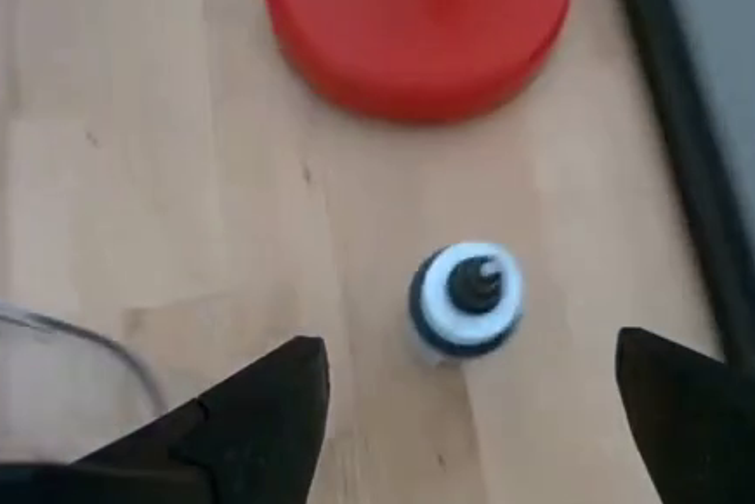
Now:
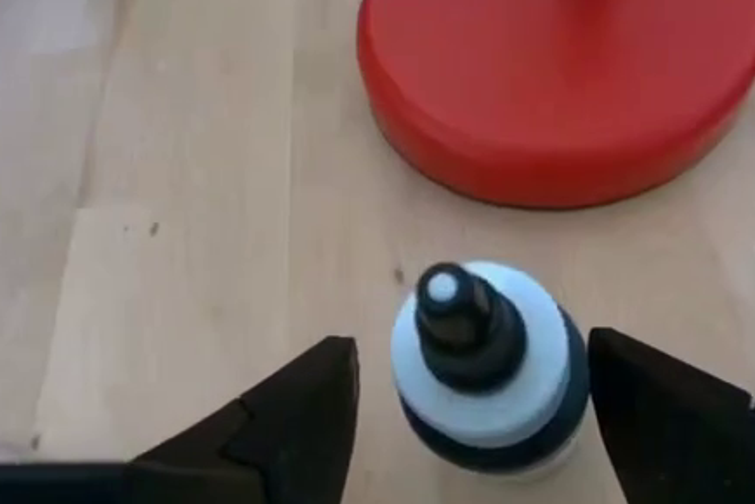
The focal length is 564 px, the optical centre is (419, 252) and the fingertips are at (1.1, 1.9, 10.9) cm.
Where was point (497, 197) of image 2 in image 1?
[381, 118]
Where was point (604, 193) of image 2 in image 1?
[459, 116]
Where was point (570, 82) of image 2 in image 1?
[434, 31]
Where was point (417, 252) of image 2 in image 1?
[322, 160]
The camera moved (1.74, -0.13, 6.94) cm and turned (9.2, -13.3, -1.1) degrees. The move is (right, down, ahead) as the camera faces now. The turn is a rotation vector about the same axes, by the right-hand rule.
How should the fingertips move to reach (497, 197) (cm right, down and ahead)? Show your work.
Same point in image 1: (381, 118)
Lens distortion: small
With the camera's turn undone = (381, 118) rotated by (-9.2, 13.3, 1.1) degrees = (514, 211)
Disparity in x = 514 - 497 = 17 px
Pixels from centre = 514 - 419 = 95 px
Depth = (focal length × move right - pixels from centre × move ahead) / disparity = (564 × 1.74 - 95 × 6.94) / 17 = (981.36 - 659.3) / 17 = 322.06 / 17 = 18.9 cm
Right of the camera = (x - centre x) × depth / focal length = (497 - 419) × 18.9 / 564 = 2.6 cm
Down from the camera = (y - centre y) × depth / focal length = (197 - 252) × 18.9 / 564 = -1.8 cm
Offset = (right, down, depth) - fingertips = (2.6, -1.8, 18.9) - (1.1, 1.9, 10.9) = (1.5, -3.7, 8.0) cm
Would closing now pinch that exact spot? no
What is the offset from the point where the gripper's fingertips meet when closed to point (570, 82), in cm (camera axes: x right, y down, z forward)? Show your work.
Same point in image 1: (434, 31)
Lens distortion: small
With the camera's turn undone = (434, 31) rotated by (-9.2, 13.3, 1.1) degrees = (568, 126)
Disparity in y = 126 - 82 = 44 px
Pixels from centre = 126 - 252 = -126 px
Depth = (focal length × move down - pixels from centre × move ahead) / disparity = (564 × (-0.13) - (-126) × 6.94) / 44 = (-73.32 - (-874.44)) / 44 = 801.12 / 44 = 18.2 cm
Right of the camera = (x - centre x) × depth / focal length = (570 - 419) × 18.2 / 564 = 4.9 cm
Down from the camera = (y - centre y) × depth / focal length = (82 - 252) × 18.2 / 564 = -5.5 cm
Offset = (right, down, depth) - fingertips = (4.9, -5.5, 18.2) - (1.1, 1.9, 10.9) = (3.8, -7.4, 7.3) cm
Would closing now pinch that exact spot? no
